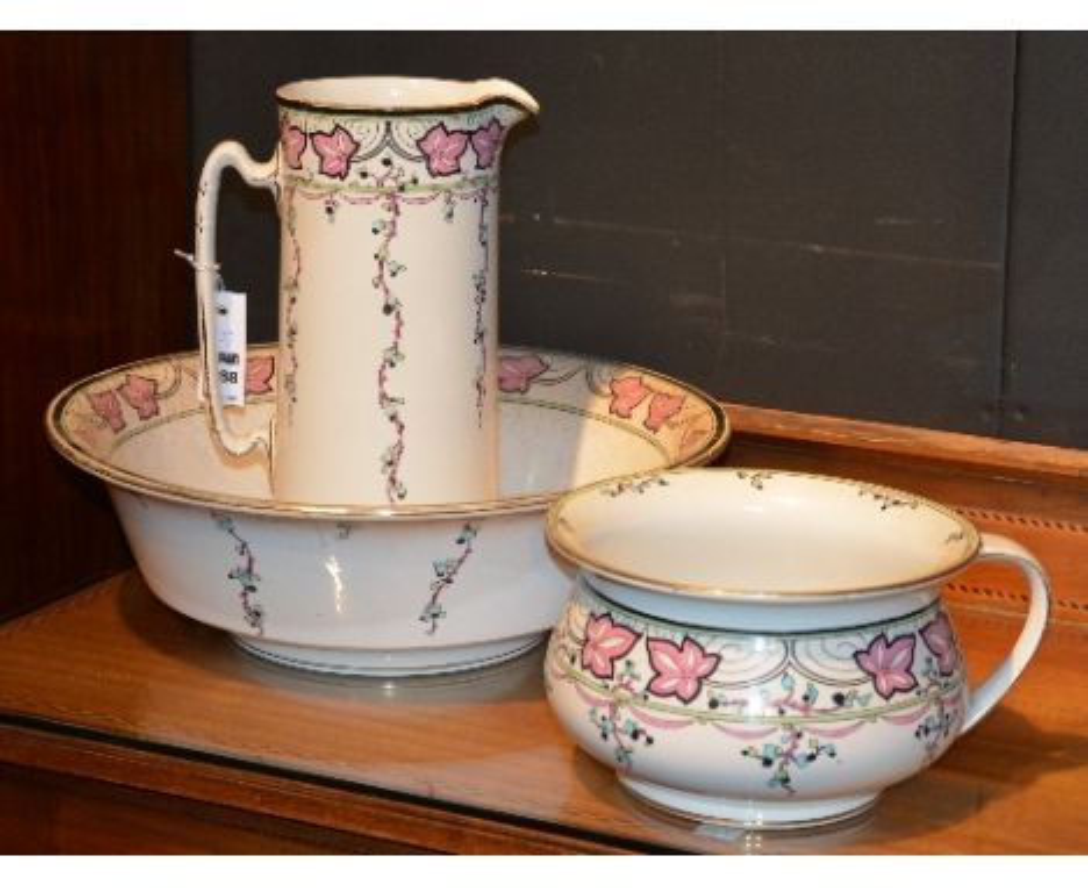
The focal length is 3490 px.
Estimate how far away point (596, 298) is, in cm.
207.1
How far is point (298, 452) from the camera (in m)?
1.89
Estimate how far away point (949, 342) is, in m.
1.97
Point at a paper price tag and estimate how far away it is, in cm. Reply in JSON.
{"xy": [231, 347], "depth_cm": 192.9}
